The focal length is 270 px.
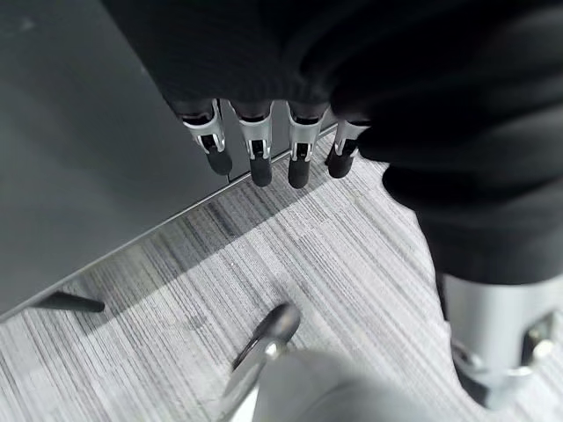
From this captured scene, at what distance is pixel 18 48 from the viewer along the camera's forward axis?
0.451ft

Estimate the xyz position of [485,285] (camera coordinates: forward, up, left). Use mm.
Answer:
(86, -18, -61)

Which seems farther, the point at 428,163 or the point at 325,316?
the point at 325,316

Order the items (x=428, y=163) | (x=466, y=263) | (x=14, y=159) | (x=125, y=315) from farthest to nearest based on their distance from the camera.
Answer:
(x=125, y=315)
(x=14, y=159)
(x=466, y=263)
(x=428, y=163)

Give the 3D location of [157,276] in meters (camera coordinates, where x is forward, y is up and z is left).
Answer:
(0.597, -0.106, 0.282)

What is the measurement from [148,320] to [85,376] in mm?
142

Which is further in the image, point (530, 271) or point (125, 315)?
point (125, 315)

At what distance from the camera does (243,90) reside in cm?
7.1

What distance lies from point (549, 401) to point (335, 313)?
1.678 ft

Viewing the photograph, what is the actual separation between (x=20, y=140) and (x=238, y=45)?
7.77 inches

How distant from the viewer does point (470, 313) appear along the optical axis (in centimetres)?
9.6

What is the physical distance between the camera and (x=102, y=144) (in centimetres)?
21.5

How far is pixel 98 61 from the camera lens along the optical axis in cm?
16.7

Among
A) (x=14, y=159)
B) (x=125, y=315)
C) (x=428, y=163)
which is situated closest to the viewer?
(x=428, y=163)

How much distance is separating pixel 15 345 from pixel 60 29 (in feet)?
2.14

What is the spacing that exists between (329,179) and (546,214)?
67.5 cm

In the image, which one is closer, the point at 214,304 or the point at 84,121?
the point at 84,121

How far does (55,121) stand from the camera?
0.18 m

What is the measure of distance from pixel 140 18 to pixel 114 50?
147 millimetres

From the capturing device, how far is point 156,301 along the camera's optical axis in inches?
22.85

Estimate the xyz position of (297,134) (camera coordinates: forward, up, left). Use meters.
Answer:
(0.138, 0.047, -0.005)

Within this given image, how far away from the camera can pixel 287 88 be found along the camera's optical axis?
6.8cm

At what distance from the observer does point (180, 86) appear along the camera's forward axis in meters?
0.07
